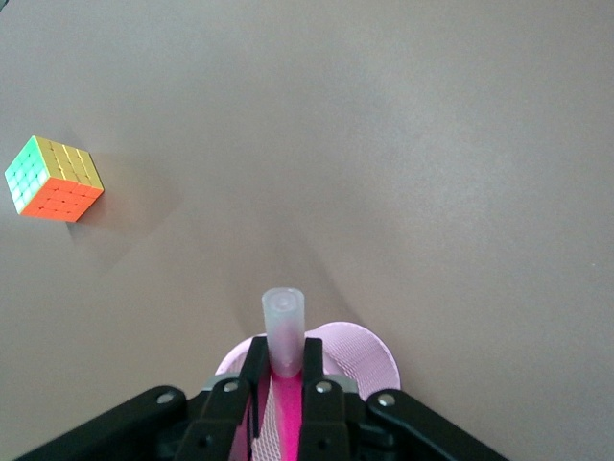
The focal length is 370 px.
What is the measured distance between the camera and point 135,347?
14.35 inches

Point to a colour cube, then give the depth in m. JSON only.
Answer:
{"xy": [54, 178], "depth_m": 0.360}

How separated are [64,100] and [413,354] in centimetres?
49.6

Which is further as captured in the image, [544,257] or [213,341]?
[213,341]

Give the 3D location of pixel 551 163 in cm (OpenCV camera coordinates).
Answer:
(15.0, -4.4, 22.9)

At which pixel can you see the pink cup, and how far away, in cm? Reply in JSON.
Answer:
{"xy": [359, 346], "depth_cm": 24.0}

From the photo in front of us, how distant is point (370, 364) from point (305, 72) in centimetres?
23.6

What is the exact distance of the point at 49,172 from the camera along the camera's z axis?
36.0 centimetres

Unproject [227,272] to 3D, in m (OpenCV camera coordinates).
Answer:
(-0.072, 0.033, 0.326)

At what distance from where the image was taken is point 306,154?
0.305 metres

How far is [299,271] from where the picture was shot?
296 mm

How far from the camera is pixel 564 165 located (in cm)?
22.6

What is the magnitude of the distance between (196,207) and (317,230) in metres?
0.127

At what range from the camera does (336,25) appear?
0.999 feet

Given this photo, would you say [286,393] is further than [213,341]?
No

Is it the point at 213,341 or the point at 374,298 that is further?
the point at 213,341

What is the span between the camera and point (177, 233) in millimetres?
356

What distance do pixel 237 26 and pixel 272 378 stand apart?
32.8 cm

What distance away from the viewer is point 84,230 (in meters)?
0.416

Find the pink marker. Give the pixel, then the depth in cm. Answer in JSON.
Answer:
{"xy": [283, 336], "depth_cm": 14.4}
